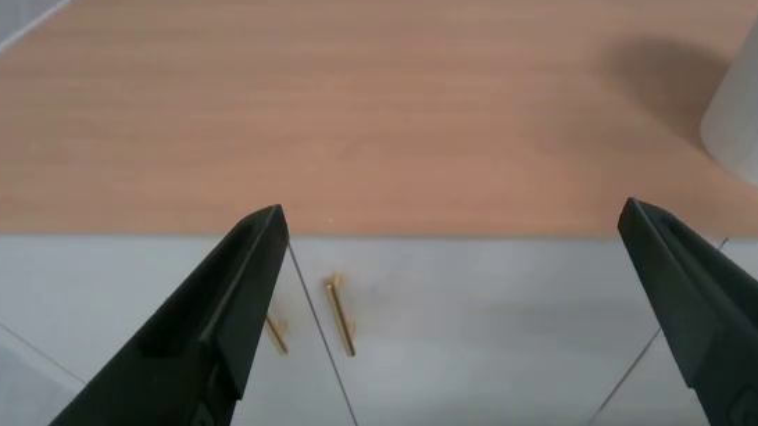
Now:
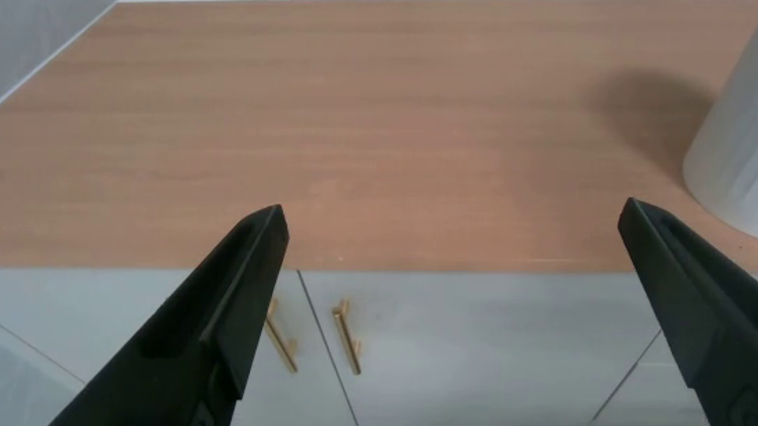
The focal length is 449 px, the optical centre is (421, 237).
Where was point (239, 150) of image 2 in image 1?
[224, 113]
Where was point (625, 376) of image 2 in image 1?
[635, 361]
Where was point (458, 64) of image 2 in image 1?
[459, 31]
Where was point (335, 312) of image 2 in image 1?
[326, 284]
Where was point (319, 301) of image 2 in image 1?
[309, 272]
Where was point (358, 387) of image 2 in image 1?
[352, 373]
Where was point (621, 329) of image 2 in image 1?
[633, 306]
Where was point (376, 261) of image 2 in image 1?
[370, 224]
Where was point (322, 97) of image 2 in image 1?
[315, 62]
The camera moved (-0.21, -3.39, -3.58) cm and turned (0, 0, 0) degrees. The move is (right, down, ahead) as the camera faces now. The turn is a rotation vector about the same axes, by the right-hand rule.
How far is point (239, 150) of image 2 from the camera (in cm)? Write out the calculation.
In image 1: (224, 113)
Lens distortion: small
Corrected for the turn = (224, 113) rotated by (0, 0, 0) degrees = (224, 113)
Parallax in y = 113 - 150 = -37 px
Pixels from centre = 113 - 237 = -124 px
Depth = (focal length × move down - pixels from centre × move ahead) / parallax = (449 × (-3.39) - (-124) × (-3.58)) / (-37) = (-1522.11 - 443.92) / (-37) = -1966.03 / (-37) = 53.1 cm
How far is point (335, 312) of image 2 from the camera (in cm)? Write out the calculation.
In image 1: (326, 284)
Lens distortion: small
Corrected for the turn = (326, 284) rotated by (0, 0, 0) degrees = (326, 284)
Parallax in y = 284 - 312 = -28 px
Pixels from centre = 284 - 237 = 47 px
Depth = (focal length × move down - pixels from centre × move ahead) / parallax = (449 × (-3.39) - 47 × (-3.58)) / (-28) = (-1522.11 - (-168.26)) / (-28) = -1353.85 / (-28) = 48.4 cm
